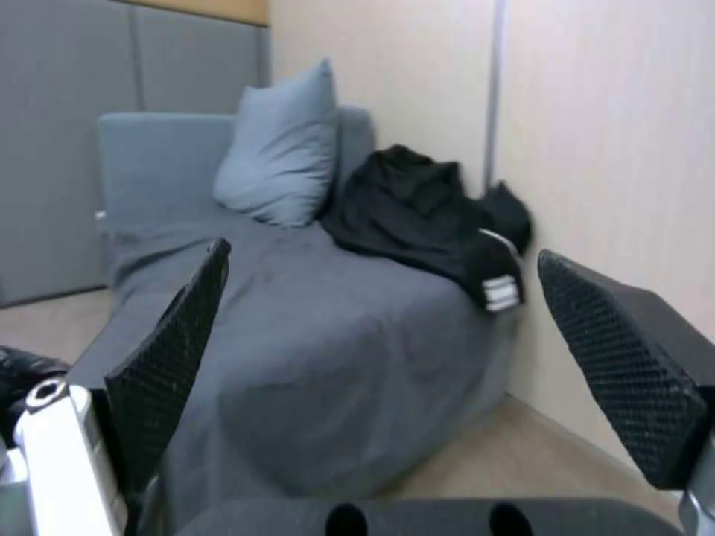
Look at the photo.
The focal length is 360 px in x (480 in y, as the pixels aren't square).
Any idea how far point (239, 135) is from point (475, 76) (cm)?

85.4 centimetres.

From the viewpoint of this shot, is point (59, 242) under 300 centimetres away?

Yes.

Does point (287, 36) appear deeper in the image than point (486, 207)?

Yes.

